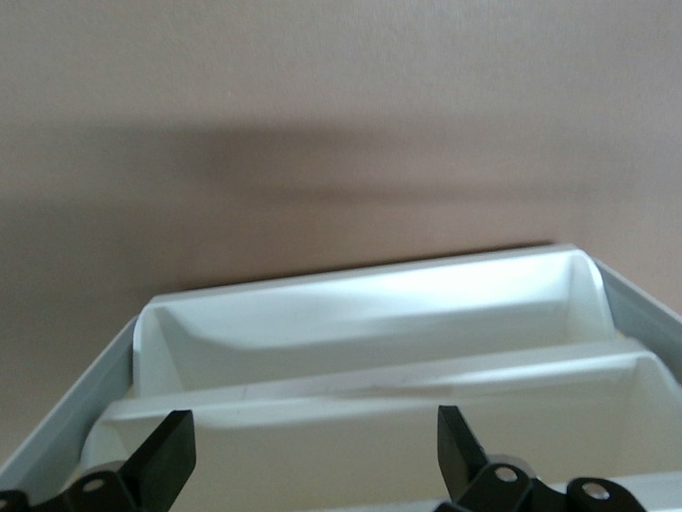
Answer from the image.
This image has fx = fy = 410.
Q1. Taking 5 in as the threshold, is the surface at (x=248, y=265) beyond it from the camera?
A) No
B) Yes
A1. B)

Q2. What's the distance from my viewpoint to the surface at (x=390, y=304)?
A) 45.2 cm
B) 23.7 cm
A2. B)

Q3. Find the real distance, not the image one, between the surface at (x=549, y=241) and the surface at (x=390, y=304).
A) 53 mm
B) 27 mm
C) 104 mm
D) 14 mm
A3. C)

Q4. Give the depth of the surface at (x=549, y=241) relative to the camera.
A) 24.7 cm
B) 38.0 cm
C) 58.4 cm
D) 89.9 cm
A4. A)

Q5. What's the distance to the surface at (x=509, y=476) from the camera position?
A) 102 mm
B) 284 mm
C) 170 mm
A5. A)

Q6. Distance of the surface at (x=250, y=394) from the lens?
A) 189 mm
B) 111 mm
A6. A)

